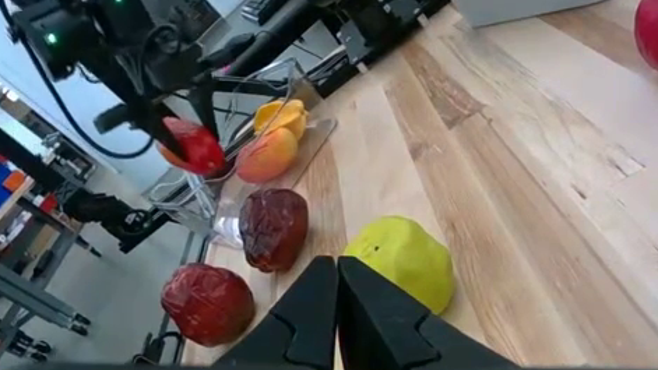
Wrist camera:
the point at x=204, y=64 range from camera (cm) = 53
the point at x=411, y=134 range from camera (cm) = 50
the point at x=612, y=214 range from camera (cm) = 29
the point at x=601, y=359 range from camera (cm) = 24
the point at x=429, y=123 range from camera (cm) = 49
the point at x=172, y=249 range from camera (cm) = 317
